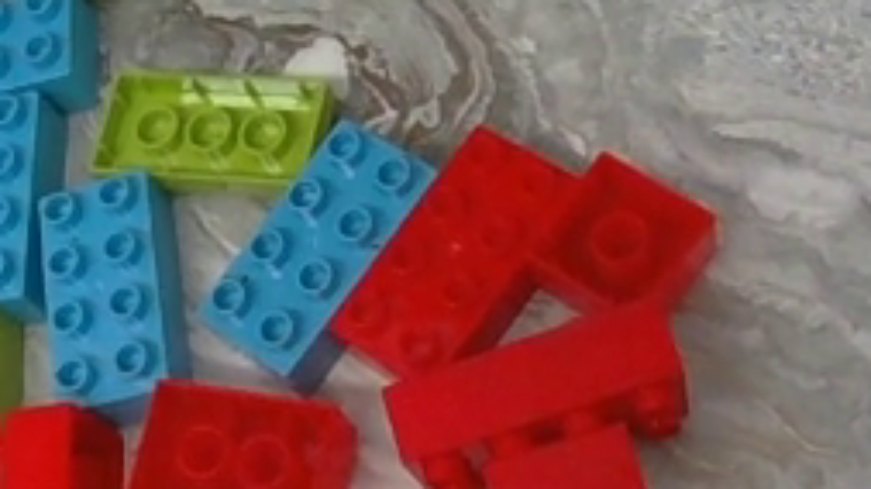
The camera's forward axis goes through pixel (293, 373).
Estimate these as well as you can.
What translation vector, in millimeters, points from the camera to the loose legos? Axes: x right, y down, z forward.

(-47, -21, 345)

